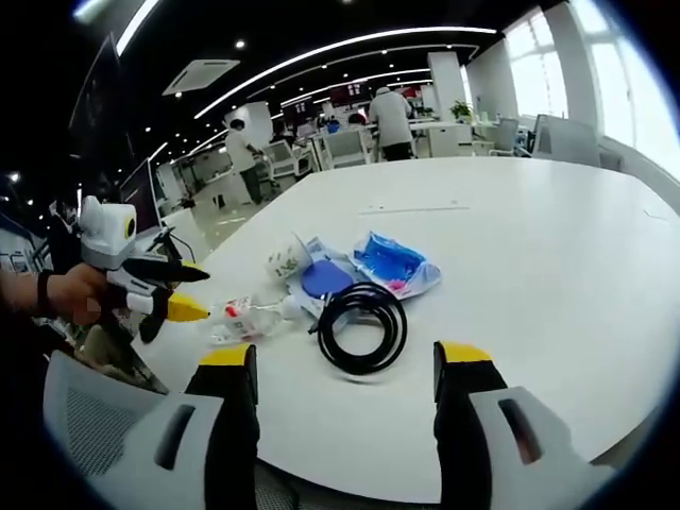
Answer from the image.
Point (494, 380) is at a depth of 60 millimetres.
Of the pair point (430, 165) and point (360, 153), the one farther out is point (360, 153).
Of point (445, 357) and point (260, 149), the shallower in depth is point (445, 357).
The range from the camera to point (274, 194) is 3738 millimetres.
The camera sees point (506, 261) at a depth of 312 millimetres.
